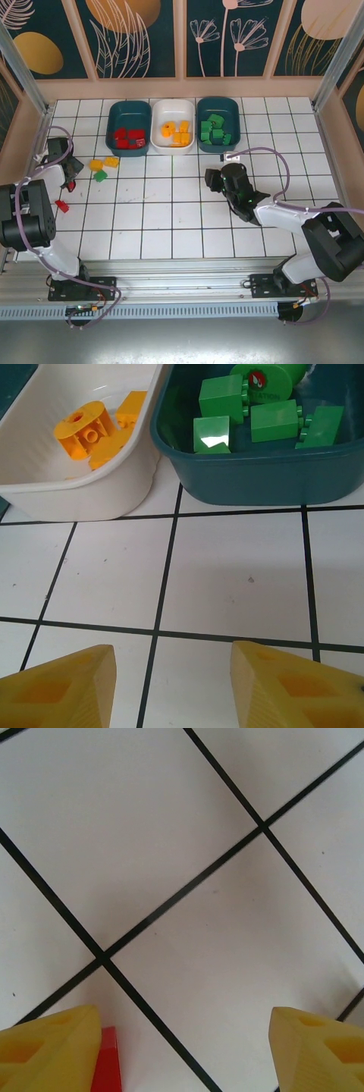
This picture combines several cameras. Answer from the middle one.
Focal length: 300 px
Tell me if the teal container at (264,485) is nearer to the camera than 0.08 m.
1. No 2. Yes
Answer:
1.
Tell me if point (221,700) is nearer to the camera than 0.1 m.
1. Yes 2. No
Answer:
2.
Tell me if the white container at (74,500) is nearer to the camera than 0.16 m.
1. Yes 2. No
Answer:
2.
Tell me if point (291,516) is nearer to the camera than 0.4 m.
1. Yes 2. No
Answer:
1.
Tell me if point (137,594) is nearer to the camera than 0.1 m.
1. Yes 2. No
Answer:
2.
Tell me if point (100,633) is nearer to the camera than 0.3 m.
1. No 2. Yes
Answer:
2.
